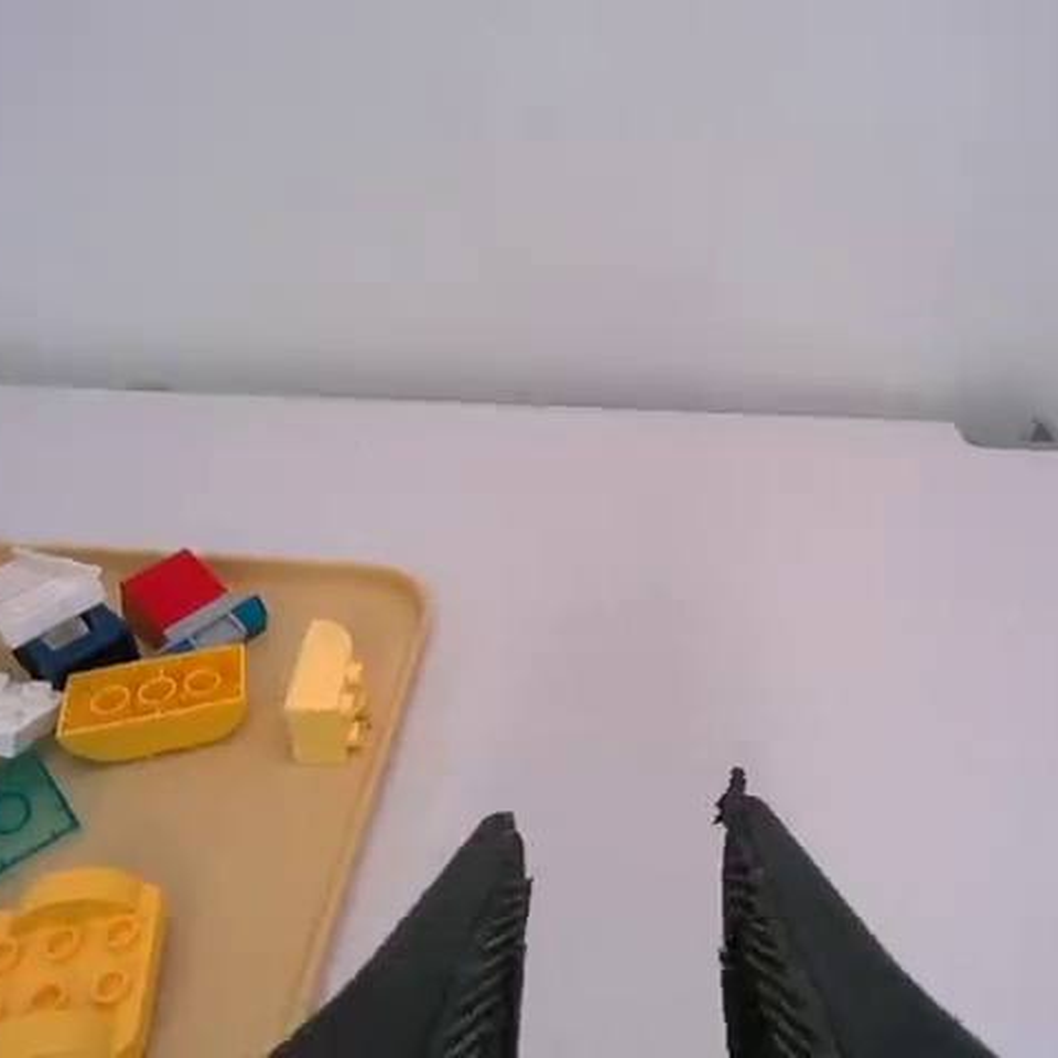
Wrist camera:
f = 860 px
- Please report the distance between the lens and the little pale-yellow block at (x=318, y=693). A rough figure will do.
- 0.32 m
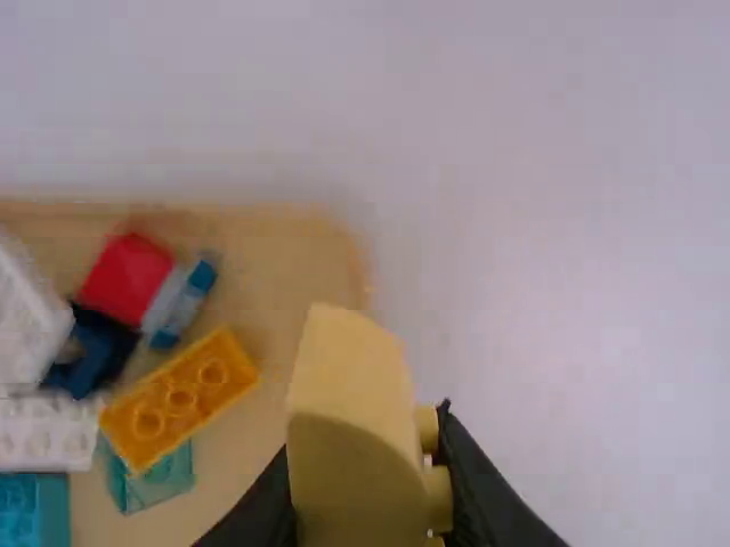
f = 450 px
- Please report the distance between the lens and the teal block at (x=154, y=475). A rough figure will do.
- 0.22 m
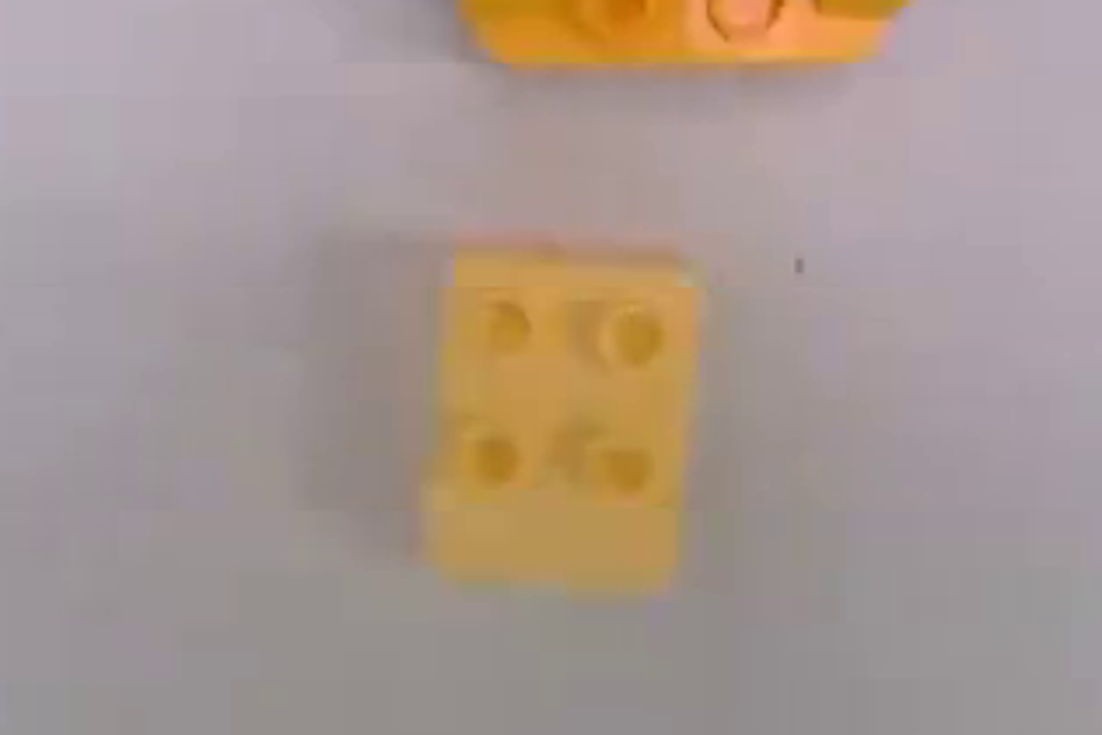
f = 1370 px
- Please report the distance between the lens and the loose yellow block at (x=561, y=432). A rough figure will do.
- 0.18 m
